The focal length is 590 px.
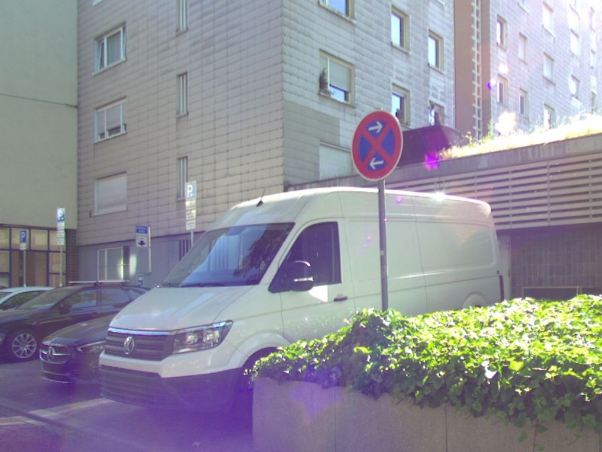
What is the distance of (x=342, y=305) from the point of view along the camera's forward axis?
22.2ft

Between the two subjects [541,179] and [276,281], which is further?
[541,179]

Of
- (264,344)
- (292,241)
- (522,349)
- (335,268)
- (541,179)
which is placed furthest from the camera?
(541,179)

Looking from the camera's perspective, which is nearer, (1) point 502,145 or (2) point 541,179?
(2) point 541,179

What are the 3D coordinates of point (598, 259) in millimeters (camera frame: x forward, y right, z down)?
(11884, 6141, 660)

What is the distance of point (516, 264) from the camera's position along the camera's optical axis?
42.8 ft

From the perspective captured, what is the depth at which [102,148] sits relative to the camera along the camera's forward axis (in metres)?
23.9

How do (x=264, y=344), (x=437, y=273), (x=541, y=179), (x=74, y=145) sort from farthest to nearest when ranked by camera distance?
(x=74, y=145)
(x=541, y=179)
(x=437, y=273)
(x=264, y=344)

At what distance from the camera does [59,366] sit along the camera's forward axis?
308 inches

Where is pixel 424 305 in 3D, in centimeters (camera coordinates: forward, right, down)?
(793, 170, 106)

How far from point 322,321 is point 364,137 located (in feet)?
7.17

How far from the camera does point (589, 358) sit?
3.45 m

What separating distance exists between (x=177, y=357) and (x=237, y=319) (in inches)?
25.7

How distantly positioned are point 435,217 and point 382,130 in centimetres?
368

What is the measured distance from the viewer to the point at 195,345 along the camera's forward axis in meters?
5.67

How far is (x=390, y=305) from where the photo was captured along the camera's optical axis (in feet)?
24.2

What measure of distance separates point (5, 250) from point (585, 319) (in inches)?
909

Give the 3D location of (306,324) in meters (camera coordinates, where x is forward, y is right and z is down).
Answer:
(6.29, 0.07, 1.03)

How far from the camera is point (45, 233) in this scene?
2441 cm

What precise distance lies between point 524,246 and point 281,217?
8186 mm

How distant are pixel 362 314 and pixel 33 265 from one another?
2481 cm

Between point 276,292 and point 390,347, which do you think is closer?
point 390,347

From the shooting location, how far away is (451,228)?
347 inches
